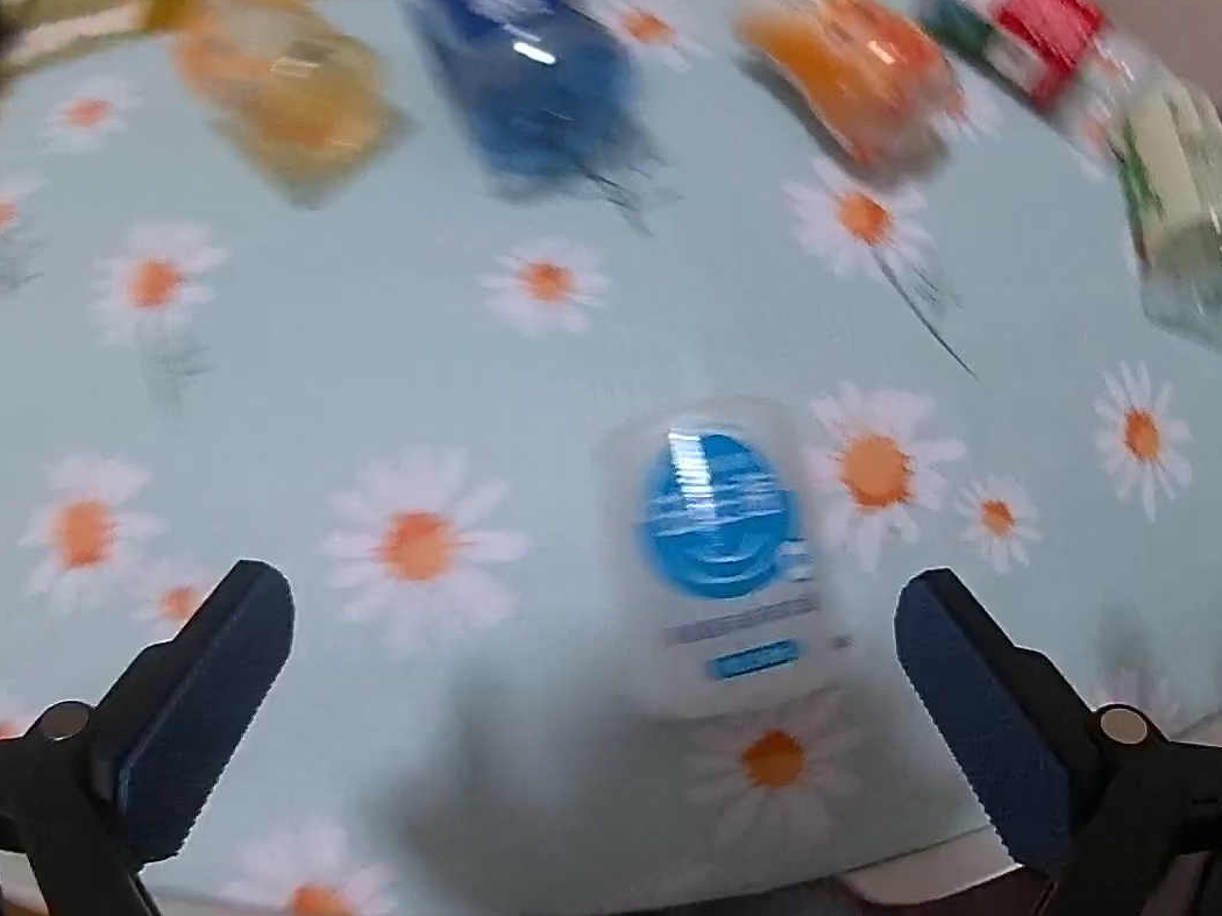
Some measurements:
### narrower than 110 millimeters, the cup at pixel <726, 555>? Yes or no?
yes

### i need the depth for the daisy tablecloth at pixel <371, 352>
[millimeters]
244 millimeters

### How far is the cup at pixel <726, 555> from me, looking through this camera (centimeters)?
16.3 centimeters

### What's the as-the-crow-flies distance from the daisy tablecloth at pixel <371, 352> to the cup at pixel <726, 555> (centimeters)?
14.5 centimeters

